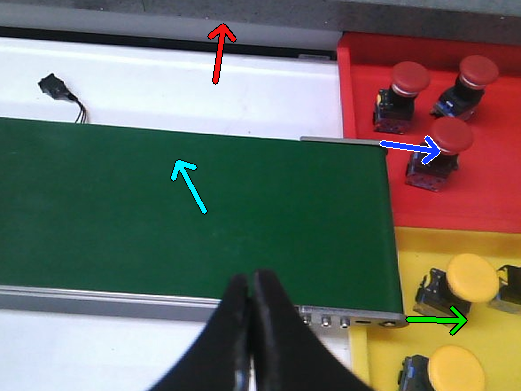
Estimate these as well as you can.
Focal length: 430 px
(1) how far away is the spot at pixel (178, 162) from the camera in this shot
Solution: Approximately 37.3 cm
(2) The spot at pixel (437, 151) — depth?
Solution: Approximately 39.9 cm
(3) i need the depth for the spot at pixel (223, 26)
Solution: Approximately 49.8 cm
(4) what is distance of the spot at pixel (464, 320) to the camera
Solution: Approximately 38.2 cm
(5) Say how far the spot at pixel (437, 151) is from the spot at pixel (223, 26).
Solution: Approximately 27.5 cm
